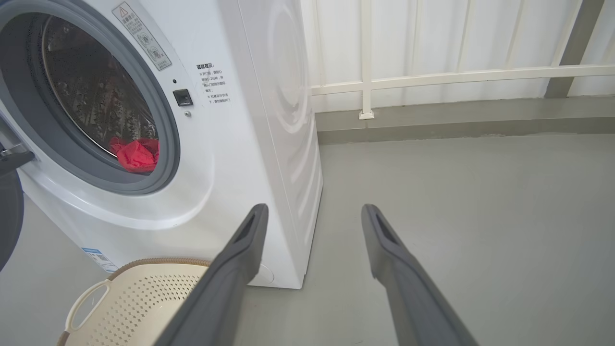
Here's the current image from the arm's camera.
Judging by depth only, is the surface at (561, 276) nearer to the viewer than the surface at (242, 274)?
No
ok so the surface at (328, 271) and the surface at (43, 249), which one is further away from the camera in this shot
surface at (43, 249)
Which is farther away in this picture, the surface at (76, 19) or the surface at (323, 46)?
surface at (323, 46)
